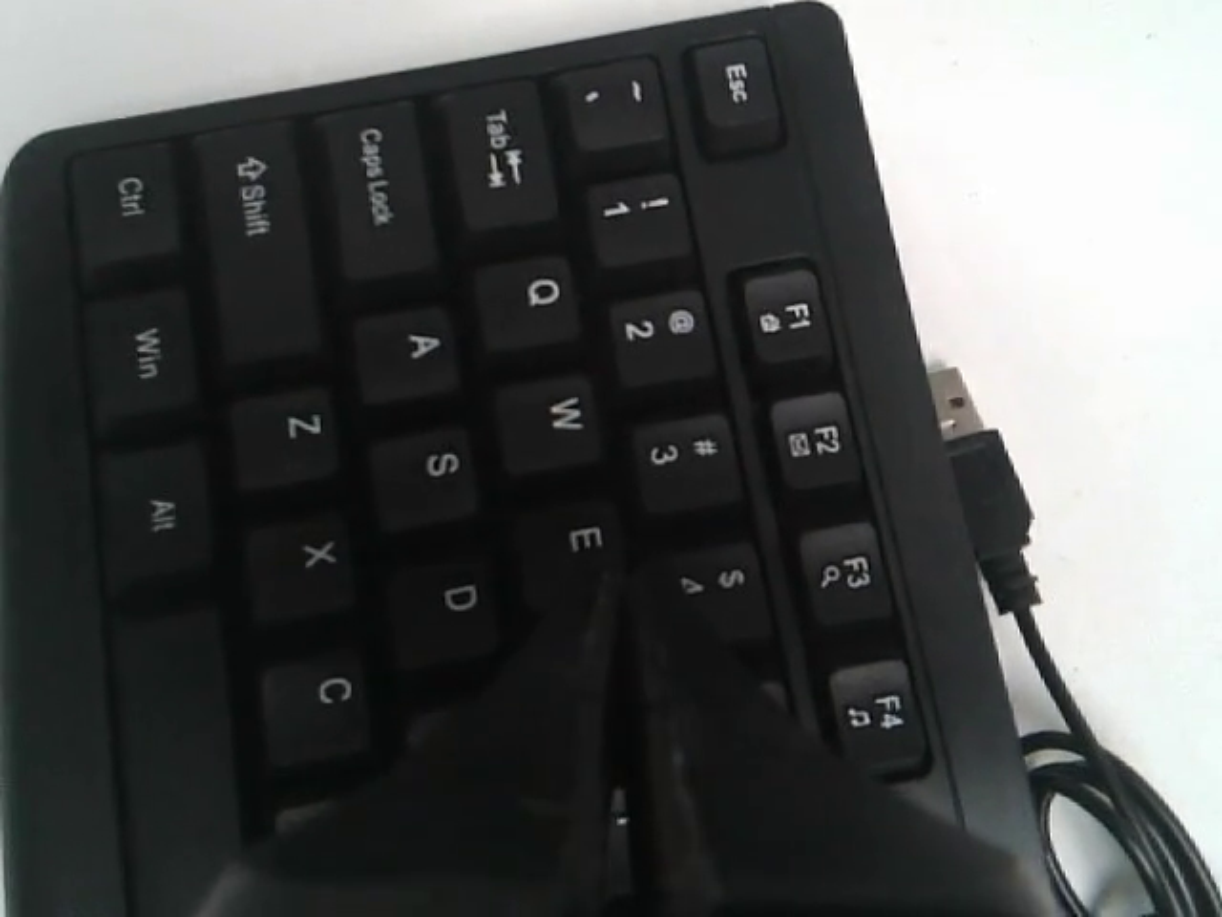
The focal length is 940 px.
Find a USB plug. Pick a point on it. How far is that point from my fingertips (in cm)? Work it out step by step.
Where the fingertips would meet: at (621, 687), depth ~ 12.0 cm
USB plug: at (967, 419), depth ~ 15.8 cm
Ahead = object depth - fingertip depth = 15.8 - 12.0 = 3.8 cm
Right of the fingertips ~ 5.8 cm
Down from the fingertips ~ -3.4 cm
Total distance = sqrt(ahead**2 + right**2 + down**2) = sqrt(3.8**2 + 5.8**2 + (-3.4)**2) = 7.7 cm
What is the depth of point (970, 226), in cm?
16.9
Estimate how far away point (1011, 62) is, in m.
0.174
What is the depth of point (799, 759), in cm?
7.3
